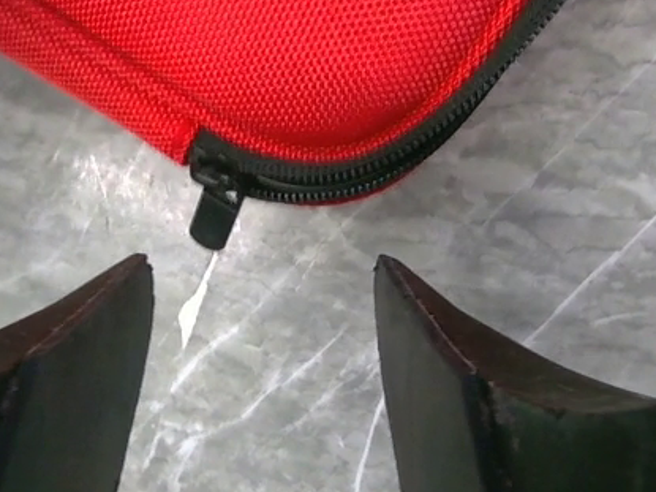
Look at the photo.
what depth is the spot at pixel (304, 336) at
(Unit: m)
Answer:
0.241 m
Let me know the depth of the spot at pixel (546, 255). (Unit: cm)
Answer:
22.9 cm
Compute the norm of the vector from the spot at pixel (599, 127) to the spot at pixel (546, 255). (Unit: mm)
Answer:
48 mm
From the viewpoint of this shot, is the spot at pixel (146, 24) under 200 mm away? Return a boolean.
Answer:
True
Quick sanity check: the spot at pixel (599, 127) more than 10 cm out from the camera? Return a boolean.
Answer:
True
